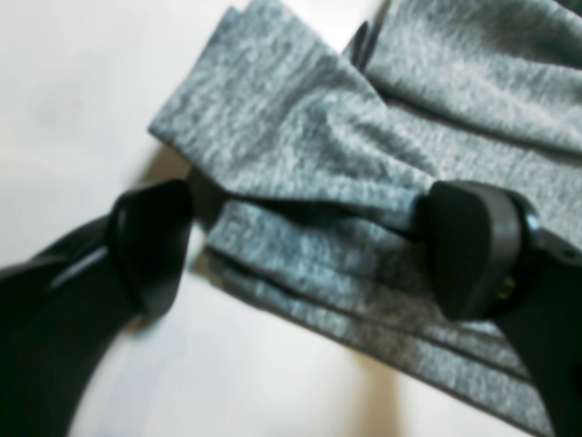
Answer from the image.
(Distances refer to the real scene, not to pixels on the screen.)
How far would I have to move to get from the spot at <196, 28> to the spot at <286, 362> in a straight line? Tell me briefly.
Somewhere around 0.133 m.
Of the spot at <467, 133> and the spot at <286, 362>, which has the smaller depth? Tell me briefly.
Going with the spot at <286, 362>.
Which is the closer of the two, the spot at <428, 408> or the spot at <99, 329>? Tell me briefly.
That would be the spot at <99, 329>.
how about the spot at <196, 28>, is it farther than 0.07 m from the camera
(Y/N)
Y.
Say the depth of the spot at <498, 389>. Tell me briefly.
The spot at <498, 389> sits about 0.128 m away.
